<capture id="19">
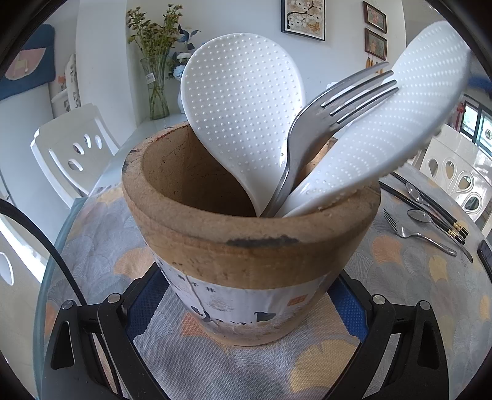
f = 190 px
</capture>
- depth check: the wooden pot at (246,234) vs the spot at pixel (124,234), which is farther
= spot at pixel (124,234)
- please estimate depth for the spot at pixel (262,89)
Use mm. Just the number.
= 79
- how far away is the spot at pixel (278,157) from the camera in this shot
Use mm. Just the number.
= 87
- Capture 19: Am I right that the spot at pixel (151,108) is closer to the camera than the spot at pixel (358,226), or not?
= no
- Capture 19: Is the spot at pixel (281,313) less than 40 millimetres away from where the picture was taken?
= no
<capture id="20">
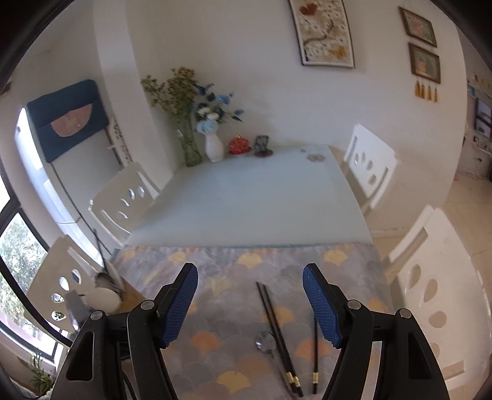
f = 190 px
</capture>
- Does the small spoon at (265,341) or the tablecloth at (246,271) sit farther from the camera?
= tablecloth
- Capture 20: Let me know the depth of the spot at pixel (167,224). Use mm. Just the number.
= 607
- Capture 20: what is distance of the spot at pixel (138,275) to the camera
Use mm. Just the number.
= 445
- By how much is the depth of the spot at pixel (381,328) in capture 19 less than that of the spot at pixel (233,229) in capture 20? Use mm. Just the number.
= 483
